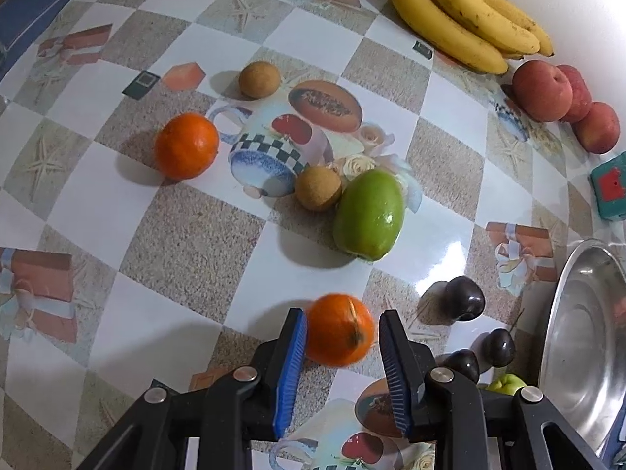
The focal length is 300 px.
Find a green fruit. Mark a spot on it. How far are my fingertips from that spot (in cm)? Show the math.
Where the fingertips would meet: pixel (339, 316), depth ≈ 13.1 cm
Green fruit: pixel (371, 211), depth ≈ 14.8 cm
Forward = object depth - fingertip depth = 14.8 - 13.1 = 1.7 cm
Right of the fingertips ≈ 1.6 cm
Down from the fingertips ≈ -4.7 cm
Distance = √(forward² + right² + down²) = √(1.7² + 1.6² + (-4.7)²) = 5.2 cm
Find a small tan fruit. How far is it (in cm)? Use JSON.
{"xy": [259, 80], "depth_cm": 16.3}
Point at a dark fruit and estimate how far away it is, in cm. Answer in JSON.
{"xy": [464, 298], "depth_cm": 16.6}
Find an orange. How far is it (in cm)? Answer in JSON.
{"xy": [185, 147], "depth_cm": 13.1}
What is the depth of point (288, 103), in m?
0.186
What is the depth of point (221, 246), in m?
0.153
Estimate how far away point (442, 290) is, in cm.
18.7
